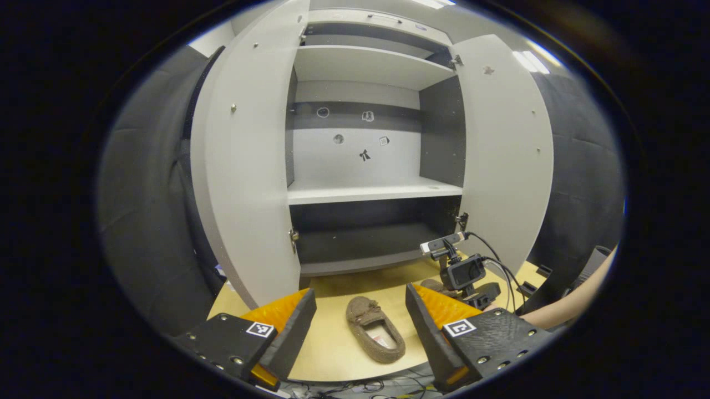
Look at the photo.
As the crow flies, the surface at (x=455, y=191) to the surface at (x=265, y=308) is 49.5 centimetres.
Comparing how far the surface at (x=265, y=308) and the surface at (x=370, y=159) are from the camera, the farther is the surface at (x=370, y=159).
The surface at (x=439, y=162) lies at a distance from the surface at (x=333, y=167) of about 36.2 centimetres.
Of the two, the surface at (x=398, y=231) and the surface at (x=439, y=162), the farther is the surface at (x=398, y=231).
Along the camera's viewing axis, the surface at (x=455, y=191) is 43.3 centimetres out.
Of the surface at (x=333, y=167) and the surface at (x=310, y=270), the shallower in depth is the surface at (x=310, y=270).
